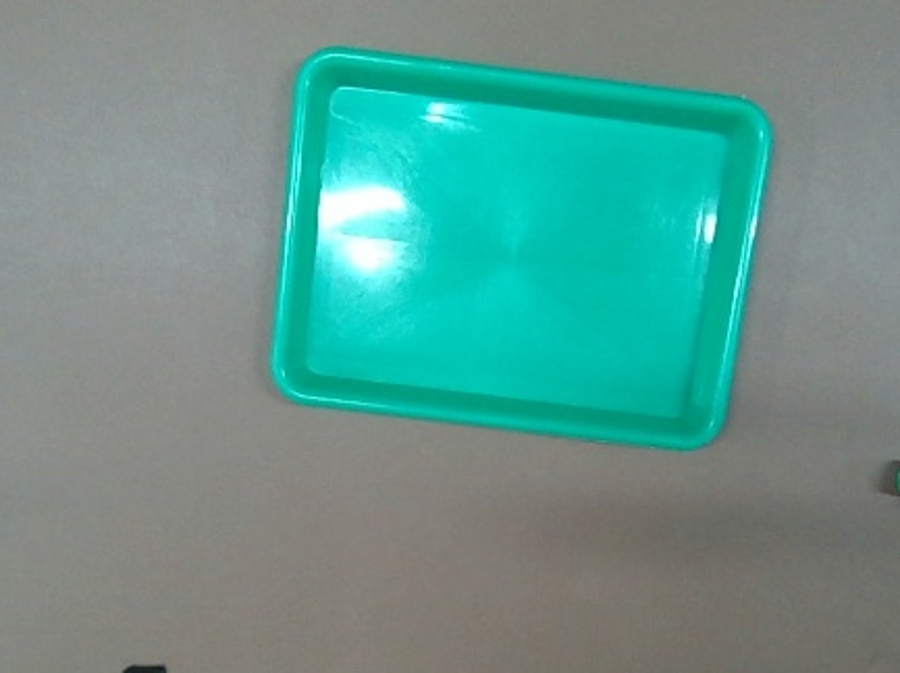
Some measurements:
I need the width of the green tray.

13.2 inches.

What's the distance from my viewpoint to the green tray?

23.7 inches.

